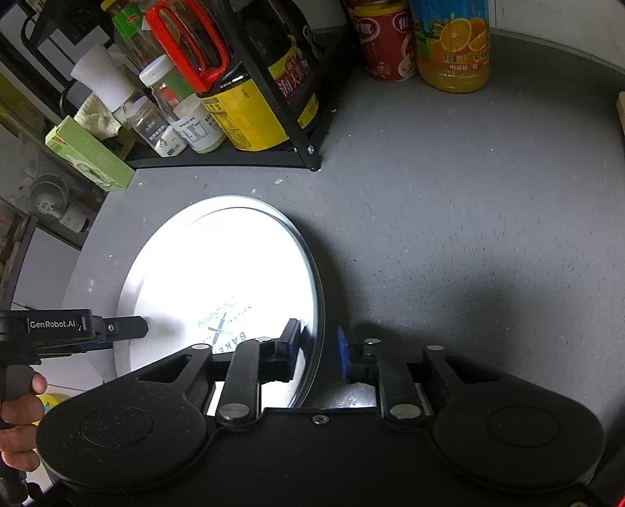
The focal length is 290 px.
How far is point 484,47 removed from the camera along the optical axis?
185 millimetres

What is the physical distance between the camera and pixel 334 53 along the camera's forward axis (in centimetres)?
23.9

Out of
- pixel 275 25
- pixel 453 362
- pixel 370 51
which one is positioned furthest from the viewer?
pixel 370 51

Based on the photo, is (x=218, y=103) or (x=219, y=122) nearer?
(x=218, y=103)

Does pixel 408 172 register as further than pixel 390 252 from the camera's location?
Yes

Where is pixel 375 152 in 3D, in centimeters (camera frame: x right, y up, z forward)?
(4.9, 9.3, 24.3)

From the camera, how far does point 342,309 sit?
201mm

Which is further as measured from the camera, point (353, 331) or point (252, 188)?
point (252, 188)

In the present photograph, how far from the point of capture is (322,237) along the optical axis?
8.95 inches

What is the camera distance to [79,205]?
926mm

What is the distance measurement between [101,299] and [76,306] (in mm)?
94

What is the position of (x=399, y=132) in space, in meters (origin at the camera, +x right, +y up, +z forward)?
(0.073, 0.116, 0.244)

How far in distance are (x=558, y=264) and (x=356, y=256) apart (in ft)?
0.507

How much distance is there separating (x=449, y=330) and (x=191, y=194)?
295mm

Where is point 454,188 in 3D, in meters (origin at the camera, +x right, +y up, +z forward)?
(0.104, 0.054, 0.206)

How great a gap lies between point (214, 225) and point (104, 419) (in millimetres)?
174

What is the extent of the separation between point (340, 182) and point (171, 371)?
0.204 meters

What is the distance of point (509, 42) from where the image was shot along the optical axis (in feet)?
0.801

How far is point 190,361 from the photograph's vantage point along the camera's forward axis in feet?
0.255

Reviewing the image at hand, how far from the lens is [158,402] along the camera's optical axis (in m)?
0.053

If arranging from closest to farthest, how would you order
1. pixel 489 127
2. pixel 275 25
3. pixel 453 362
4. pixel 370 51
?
pixel 453 362, pixel 275 25, pixel 489 127, pixel 370 51

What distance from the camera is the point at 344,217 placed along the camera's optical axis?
0.228 meters

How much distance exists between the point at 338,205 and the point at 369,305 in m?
0.087
